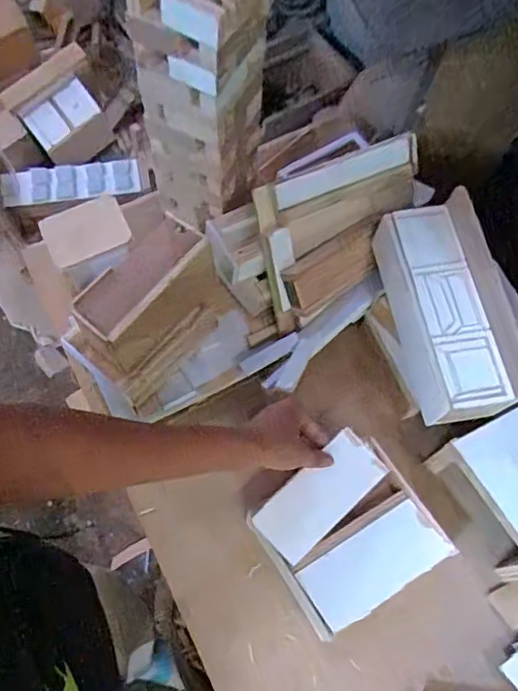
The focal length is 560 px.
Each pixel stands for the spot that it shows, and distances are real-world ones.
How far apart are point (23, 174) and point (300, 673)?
40.58 inches

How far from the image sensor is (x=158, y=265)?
2.095ft

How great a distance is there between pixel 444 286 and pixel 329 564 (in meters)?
0.315

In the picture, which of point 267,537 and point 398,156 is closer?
point 267,537

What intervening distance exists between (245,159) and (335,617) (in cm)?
53.6

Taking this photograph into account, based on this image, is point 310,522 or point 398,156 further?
point 398,156

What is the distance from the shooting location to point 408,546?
23.71 inches

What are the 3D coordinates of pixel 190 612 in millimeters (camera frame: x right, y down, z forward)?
(-79, 315, 613)

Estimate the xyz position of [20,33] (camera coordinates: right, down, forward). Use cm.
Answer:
(-59.9, -76.5, 144.7)

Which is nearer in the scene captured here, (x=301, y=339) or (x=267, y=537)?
(x=267, y=537)

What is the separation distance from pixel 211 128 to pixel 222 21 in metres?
0.099

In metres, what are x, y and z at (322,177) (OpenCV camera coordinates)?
(0.066, -0.179, 0.658)

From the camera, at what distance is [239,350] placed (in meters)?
0.710

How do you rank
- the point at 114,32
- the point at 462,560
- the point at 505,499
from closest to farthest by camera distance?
the point at 505,499
the point at 462,560
the point at 114,32

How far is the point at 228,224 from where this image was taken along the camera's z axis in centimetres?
68.2

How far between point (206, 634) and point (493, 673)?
310 mm

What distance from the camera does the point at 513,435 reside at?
23.62 inches

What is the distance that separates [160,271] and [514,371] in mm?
375

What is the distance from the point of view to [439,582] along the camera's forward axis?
62.8 centimetres

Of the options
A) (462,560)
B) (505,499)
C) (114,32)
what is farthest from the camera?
(114,32)

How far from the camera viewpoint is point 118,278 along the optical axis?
0.638m

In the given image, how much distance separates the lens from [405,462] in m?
0.694

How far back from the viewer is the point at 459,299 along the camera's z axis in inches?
23.54
